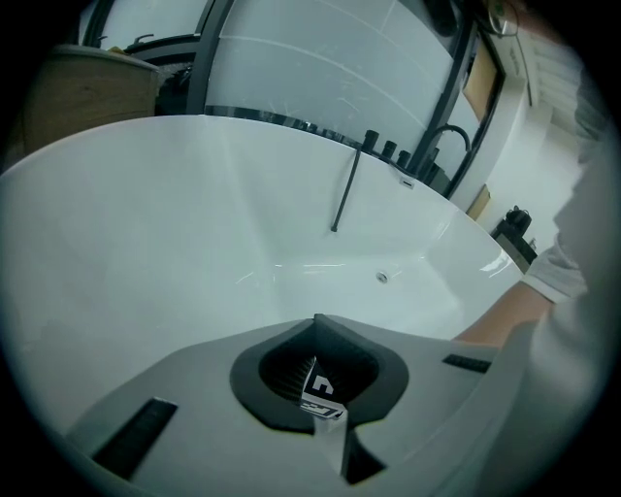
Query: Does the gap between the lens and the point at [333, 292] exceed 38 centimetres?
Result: Yep
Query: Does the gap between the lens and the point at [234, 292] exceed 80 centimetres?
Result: Nope
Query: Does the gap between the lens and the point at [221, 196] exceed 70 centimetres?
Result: Nope
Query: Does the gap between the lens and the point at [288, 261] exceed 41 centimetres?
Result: Yep
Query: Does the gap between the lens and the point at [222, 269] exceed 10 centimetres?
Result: Yep
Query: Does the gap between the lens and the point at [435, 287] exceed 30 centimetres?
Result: Yep
